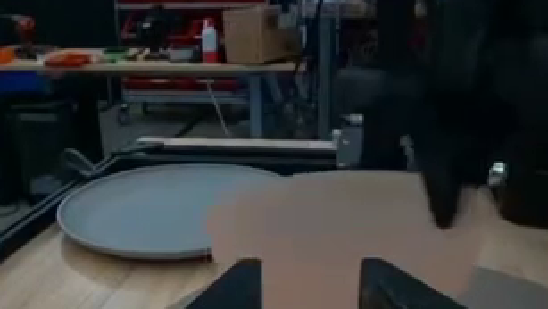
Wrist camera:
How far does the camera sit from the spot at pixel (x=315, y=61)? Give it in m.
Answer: Approximately 2.947 meters.
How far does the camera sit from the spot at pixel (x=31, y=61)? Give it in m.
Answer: Approximately 3.292 meters.
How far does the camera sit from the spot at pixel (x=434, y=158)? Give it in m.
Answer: Approximately 0.367 meters.
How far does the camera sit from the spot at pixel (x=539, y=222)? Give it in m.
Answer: Approximately 0.608 meters.
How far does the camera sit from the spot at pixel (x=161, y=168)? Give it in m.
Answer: Approximately 0.800 meters.
